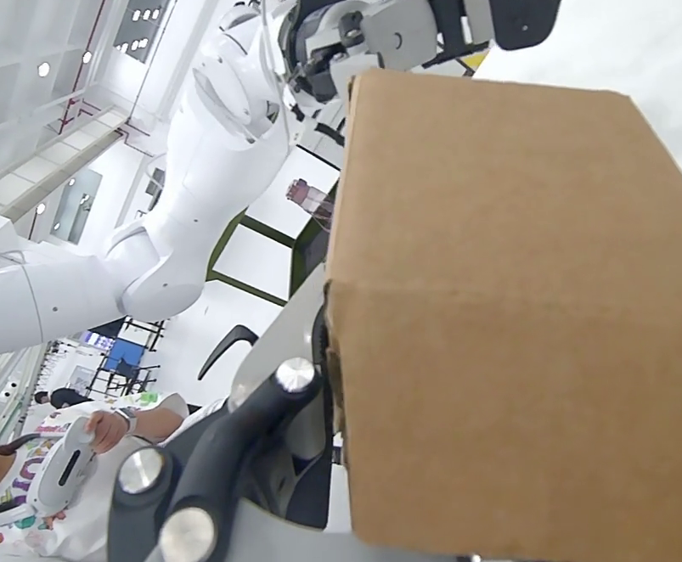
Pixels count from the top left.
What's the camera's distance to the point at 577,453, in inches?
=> 2.4in.
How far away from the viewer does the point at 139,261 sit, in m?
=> 0.470m.
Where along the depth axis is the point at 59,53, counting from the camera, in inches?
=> 213.9in.
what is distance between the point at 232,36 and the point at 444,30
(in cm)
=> 19.1cm.
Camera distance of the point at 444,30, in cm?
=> 23.0cm.
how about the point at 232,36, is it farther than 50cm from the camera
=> Nope.
